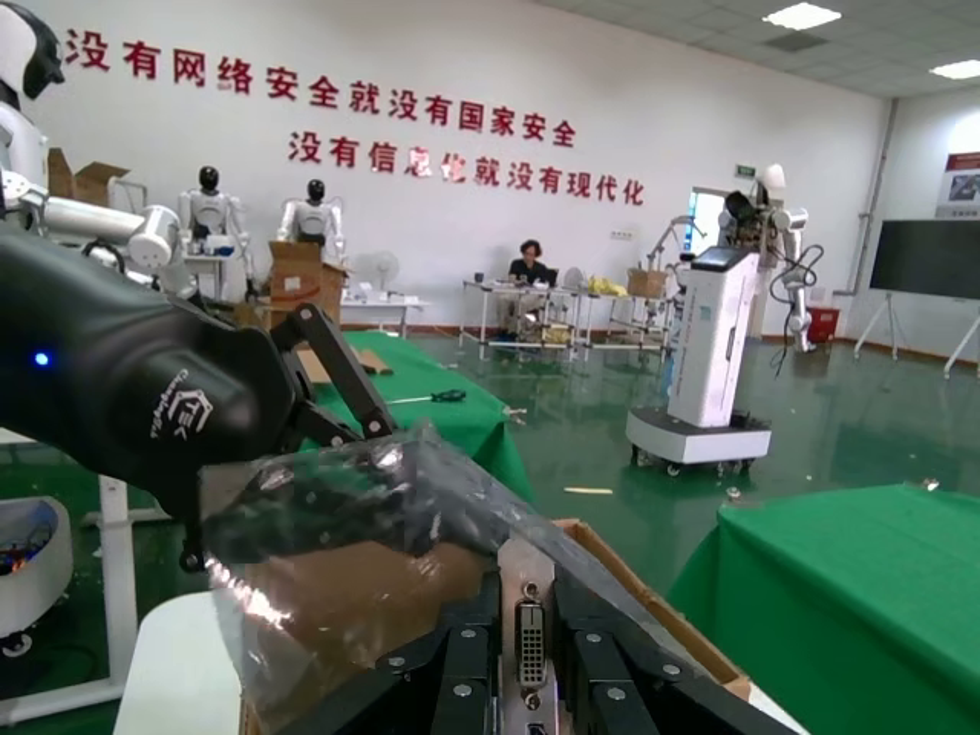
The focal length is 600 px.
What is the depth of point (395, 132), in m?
5.68
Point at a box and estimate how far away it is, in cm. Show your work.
Pixel: (648, 284)
Endpoints: (628, 281), (665, 286)
Span in the image = sqrt((665 - 628)^2 + (286 - 281)^2) = 37 px
Real span: about 36.5 cm
Depth = focal length * real span / span in the image = 600 * 36.5 / 37 = 591.9 cm
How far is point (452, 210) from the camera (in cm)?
601.7
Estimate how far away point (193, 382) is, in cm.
22.4
